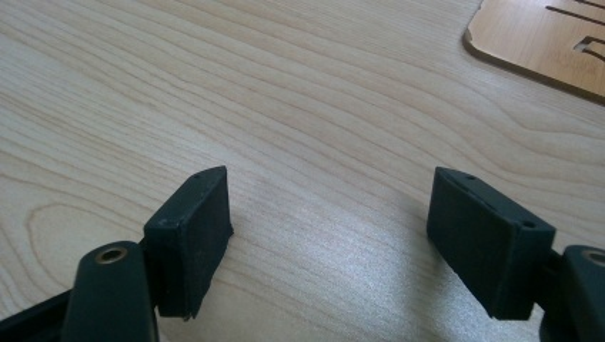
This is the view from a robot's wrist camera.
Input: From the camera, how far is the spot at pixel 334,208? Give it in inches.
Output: 4.3 inches
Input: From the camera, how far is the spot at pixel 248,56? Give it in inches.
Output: 5.8 inches
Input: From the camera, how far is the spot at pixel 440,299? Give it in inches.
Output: 3.8 inches
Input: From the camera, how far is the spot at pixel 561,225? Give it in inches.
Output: 4.2 inches
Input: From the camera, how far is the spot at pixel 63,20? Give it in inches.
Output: 6.4 inches
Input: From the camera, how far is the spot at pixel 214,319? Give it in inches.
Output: 3.7 inches
